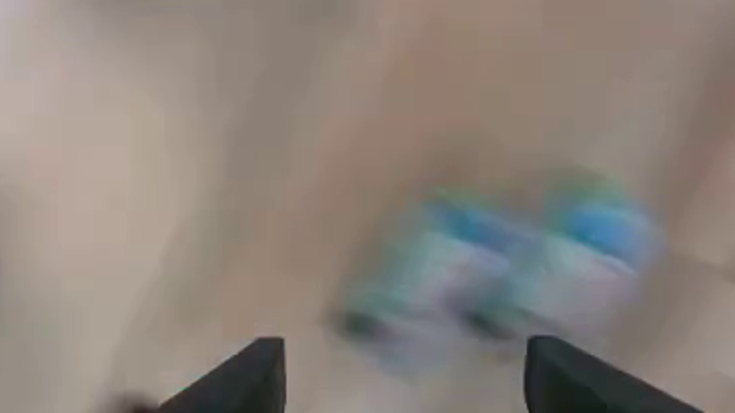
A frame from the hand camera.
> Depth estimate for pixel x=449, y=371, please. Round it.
32 centimetres.
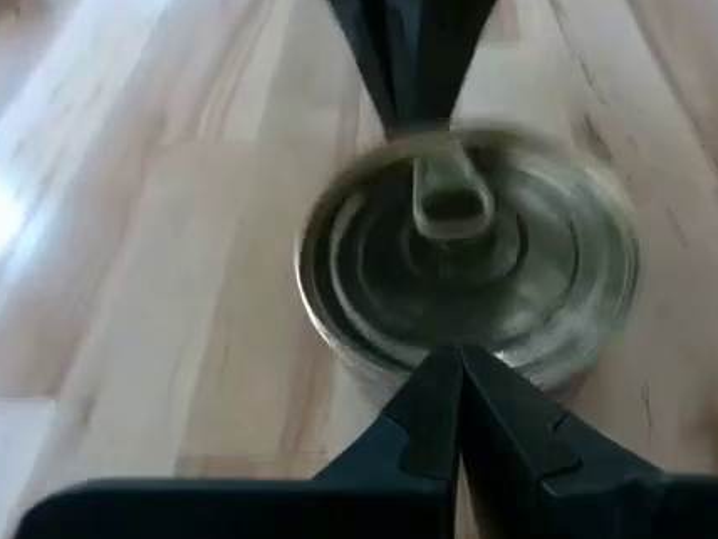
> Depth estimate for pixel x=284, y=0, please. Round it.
32 centimetres.
